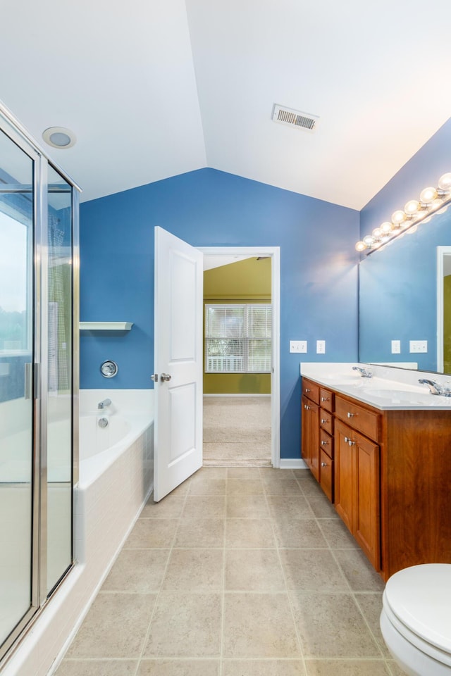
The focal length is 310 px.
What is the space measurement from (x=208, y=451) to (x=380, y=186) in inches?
114

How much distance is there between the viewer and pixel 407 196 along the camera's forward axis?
218cm

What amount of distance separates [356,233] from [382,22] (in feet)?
5.49

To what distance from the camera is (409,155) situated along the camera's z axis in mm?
2123

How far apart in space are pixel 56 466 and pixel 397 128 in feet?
8.60

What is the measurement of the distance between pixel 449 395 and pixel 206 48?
2.28 m

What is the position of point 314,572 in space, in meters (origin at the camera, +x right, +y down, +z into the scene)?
(0.45, 1.18, 1.56)

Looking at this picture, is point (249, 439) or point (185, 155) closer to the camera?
point (185, 155)

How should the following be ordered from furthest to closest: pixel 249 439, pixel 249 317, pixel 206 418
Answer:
pixel 249 317, pixel 206 418, pixel 249 439

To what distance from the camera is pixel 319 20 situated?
4.65ft

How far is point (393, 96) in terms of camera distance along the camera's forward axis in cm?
173

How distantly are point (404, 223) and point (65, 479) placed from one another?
2.54 meters

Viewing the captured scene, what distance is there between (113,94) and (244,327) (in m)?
4.91

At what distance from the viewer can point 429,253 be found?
1958 millimetres

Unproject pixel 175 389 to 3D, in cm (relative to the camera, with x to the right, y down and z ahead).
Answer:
(-39, 40, 242)

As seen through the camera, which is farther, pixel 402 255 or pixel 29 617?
pixel 402 255

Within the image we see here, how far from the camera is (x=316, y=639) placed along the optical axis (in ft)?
3.98

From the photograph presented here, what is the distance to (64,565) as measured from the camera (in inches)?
50.5

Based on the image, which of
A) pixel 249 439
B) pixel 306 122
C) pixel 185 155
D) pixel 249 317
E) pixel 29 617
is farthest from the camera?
pixel 249 317

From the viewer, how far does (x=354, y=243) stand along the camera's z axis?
9.50ft

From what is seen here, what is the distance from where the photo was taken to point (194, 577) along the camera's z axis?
1.53 metres

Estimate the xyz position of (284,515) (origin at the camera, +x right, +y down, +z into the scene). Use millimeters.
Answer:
(389, 1177, 2068)

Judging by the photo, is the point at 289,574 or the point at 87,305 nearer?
the point at 289,574
